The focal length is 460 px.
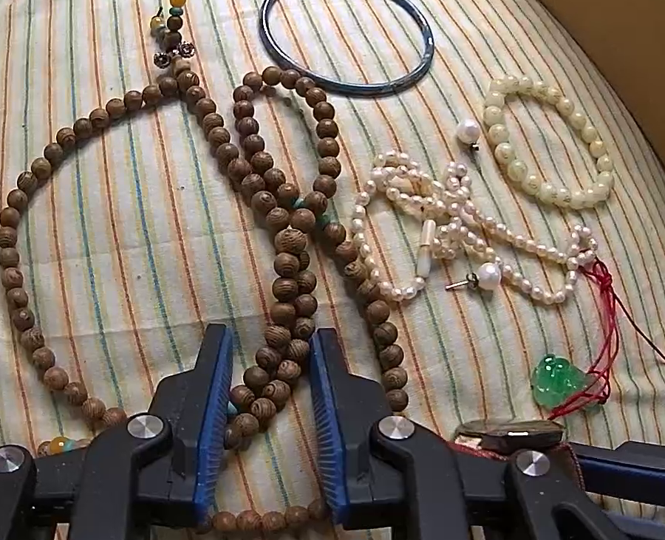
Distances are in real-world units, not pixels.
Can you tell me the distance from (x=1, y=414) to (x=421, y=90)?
0.175m

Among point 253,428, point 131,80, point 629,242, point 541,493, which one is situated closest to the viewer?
point 541,493

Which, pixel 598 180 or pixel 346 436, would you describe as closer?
pixel 346 436

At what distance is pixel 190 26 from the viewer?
0.145 metres

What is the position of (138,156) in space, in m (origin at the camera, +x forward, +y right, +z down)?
(0.127, -0.059, -0.034)

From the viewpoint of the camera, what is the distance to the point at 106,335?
0.367 ft

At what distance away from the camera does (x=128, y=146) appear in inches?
5.02

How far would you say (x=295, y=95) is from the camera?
0.473ft

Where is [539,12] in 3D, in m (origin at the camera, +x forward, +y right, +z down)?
(0.189, 0.111, -0.126)

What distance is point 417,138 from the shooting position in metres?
0.149

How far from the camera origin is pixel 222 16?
149mm

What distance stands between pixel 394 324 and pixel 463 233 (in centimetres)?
3.6

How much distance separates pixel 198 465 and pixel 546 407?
4.43 inches

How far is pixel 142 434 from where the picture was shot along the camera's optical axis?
0.070 meters

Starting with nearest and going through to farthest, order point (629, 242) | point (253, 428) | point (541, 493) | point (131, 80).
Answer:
point (541, 493)
point (253, 428)
point (131, 80)
point (629, 242)

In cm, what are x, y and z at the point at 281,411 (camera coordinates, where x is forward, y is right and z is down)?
(11.7, -1.3, 3.8)

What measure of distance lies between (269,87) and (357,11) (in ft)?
0.188

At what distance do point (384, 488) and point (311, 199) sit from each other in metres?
0.084

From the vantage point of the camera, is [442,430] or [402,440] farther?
[442,430]

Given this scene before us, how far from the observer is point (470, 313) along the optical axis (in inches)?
5.33

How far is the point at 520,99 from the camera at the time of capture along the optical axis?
16.6cm

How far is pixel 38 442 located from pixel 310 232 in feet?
0.324

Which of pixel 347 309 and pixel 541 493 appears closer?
pixel 541 493
